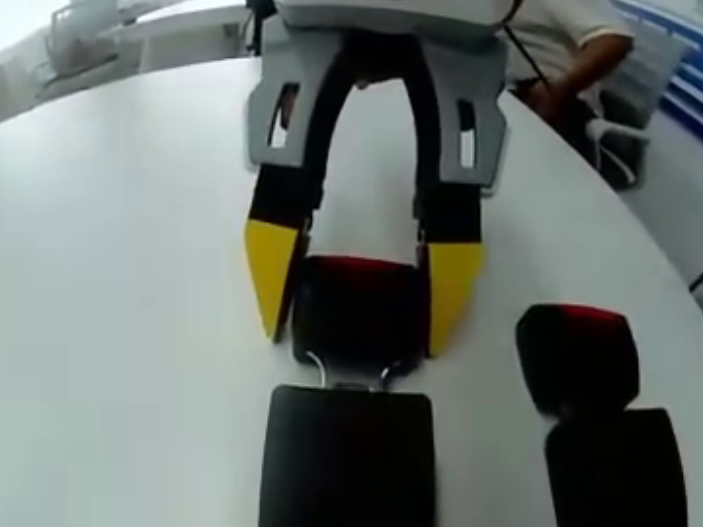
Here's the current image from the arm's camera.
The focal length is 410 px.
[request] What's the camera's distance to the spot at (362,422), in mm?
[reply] 111
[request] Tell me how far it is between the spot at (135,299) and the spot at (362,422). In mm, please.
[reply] 136
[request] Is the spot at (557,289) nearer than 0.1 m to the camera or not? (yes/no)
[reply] No
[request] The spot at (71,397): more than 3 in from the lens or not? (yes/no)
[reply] Yes
